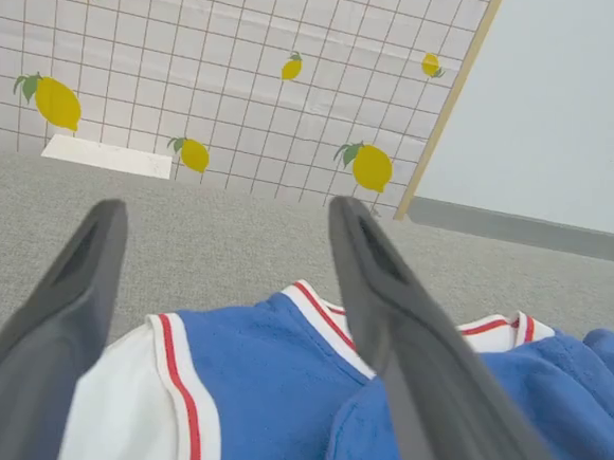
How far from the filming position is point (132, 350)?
0.785 feet

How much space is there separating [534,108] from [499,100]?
7.7 cm

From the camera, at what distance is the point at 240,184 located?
0.912 m

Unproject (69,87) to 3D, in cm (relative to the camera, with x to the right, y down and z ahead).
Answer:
(-37.8, -22.9, 76.9)

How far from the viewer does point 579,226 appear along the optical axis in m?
1.313

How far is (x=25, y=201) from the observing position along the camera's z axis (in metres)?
0.326

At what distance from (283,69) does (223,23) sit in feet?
0.389

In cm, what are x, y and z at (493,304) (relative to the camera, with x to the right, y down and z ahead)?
(12.7, 5.0, 40.3)

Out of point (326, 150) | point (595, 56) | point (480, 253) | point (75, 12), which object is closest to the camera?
point (480, 253)

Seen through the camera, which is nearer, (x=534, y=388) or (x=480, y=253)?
(x=534, y=388)

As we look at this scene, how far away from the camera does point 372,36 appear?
2.668ft

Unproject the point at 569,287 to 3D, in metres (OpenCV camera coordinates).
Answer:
(0.205, 0.044, 0.467)

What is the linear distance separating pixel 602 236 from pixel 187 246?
1262 millimetres

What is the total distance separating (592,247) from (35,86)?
123.9 centimetres

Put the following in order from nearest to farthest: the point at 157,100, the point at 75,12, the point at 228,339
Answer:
the point at 228,339 < the point at 75,12 < the point at 157,100

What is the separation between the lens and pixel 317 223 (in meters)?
0.418

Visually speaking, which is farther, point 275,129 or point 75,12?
point 275,129

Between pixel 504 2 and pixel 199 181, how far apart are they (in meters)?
0.640

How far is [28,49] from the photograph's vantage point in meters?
0.725

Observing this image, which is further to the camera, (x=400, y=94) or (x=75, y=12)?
(x=400, y=94)

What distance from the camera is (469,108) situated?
1097 millimetres

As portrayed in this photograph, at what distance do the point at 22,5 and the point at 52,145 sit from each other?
8.60 inches

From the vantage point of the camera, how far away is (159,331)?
0.248 metres
